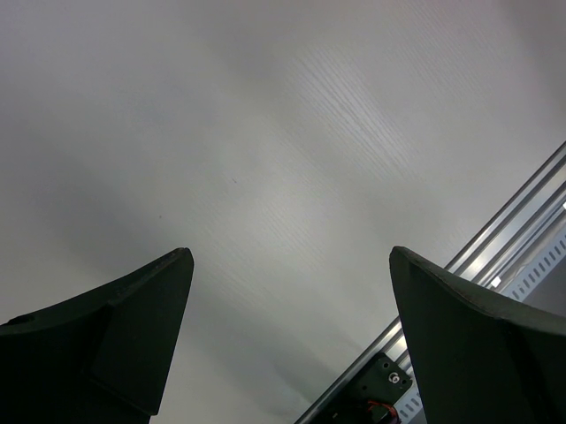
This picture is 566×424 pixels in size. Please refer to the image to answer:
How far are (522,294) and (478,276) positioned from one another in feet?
0.27

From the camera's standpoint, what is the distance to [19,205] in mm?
328

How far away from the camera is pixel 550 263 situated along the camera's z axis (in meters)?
0.48

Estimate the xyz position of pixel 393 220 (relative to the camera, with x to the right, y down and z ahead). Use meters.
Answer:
(0.129, 0.010, 0.420)

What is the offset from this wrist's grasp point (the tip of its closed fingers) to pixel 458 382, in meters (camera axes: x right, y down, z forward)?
(0.043, 0.025, -0.061)

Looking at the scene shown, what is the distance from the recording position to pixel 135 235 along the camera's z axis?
35.7cm

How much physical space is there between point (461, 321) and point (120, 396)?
0.09 meters

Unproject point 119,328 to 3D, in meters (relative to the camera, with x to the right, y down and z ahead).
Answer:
(-0.044, 0.030, 0.089)

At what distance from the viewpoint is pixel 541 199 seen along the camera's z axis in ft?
1.52

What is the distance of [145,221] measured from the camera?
35.7 cm

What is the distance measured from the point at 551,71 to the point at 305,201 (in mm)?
358

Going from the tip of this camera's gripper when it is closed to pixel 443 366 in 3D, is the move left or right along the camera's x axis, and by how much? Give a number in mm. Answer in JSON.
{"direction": "right", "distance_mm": 43}

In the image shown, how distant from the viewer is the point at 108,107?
13.00 inches

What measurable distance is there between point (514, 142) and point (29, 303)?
1.931 ft

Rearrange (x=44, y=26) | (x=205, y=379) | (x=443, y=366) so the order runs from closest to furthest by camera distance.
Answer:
(x=443, y=366) < (x=44, y=26) < (x=205, y=379)

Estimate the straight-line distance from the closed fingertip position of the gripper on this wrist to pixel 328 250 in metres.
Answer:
0.26

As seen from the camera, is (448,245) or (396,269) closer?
(396,269)

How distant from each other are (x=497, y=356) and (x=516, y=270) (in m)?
0.49

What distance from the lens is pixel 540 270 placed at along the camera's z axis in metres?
0.48

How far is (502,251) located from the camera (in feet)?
1.52

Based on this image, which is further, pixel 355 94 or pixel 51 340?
pixel 355 94

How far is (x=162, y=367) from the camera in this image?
11.7cm

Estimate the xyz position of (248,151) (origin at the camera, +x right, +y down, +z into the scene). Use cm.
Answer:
(-4.1, -6.5, 36.7)

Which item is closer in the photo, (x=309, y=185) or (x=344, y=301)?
(x=309, y=185)

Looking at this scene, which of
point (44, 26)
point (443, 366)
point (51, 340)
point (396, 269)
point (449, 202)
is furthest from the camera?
point (449, 202)

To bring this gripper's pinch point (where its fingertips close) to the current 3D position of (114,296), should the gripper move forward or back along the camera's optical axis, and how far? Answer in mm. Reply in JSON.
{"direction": "back", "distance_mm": 58}

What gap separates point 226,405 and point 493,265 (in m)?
0.39
